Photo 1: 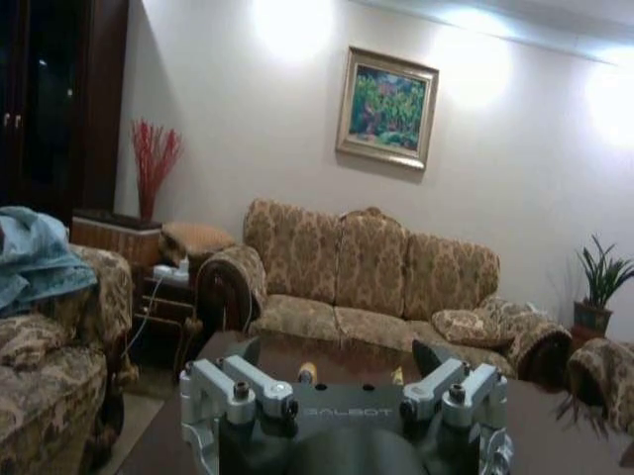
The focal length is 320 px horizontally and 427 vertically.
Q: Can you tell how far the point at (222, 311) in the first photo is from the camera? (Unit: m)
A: 1.82
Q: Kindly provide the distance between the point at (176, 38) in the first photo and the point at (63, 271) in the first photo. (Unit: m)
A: 1.91
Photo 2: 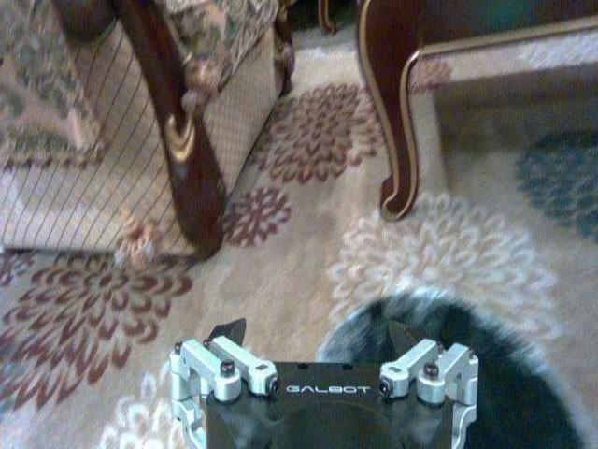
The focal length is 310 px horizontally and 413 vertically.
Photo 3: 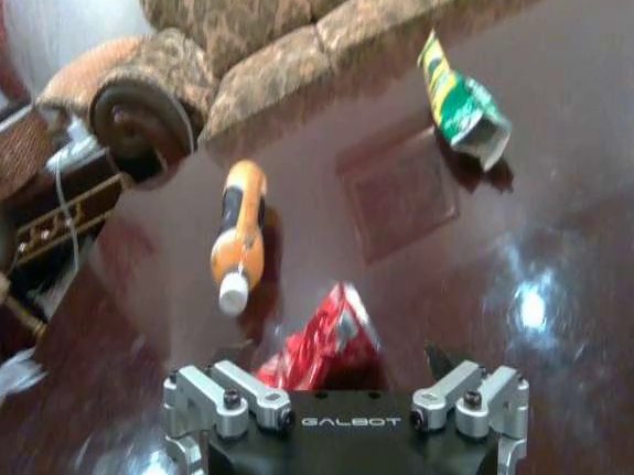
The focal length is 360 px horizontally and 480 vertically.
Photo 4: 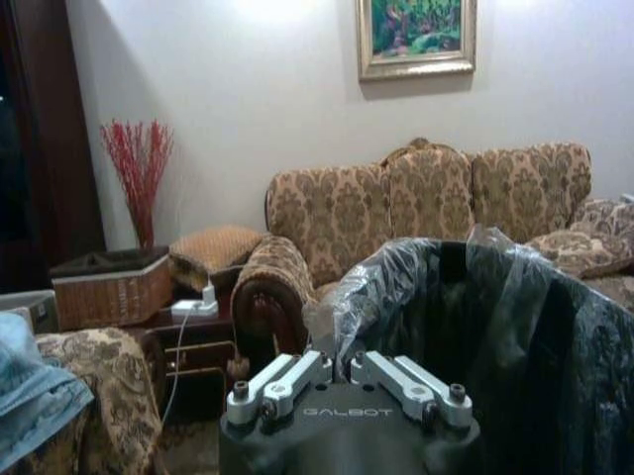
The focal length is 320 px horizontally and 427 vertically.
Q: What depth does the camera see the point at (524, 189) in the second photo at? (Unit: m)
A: 0.73
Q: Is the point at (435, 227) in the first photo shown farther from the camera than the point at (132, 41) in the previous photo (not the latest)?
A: yes
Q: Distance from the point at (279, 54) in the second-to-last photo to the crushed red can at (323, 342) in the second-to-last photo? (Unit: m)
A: 1.28
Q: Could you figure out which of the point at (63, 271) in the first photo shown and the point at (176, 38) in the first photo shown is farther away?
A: point at (176, 38) in the first photo shown
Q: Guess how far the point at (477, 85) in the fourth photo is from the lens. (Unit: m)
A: 2.15
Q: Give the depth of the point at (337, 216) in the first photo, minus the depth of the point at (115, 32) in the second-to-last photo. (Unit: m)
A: 0.62
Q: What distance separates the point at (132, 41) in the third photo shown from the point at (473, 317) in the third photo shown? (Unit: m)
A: 1.83
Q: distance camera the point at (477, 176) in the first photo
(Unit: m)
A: 2.74
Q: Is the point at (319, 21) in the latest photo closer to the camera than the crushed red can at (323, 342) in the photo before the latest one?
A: no
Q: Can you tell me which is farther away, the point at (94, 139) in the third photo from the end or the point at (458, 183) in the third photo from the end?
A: point at (458, 183) in the third photo from the end
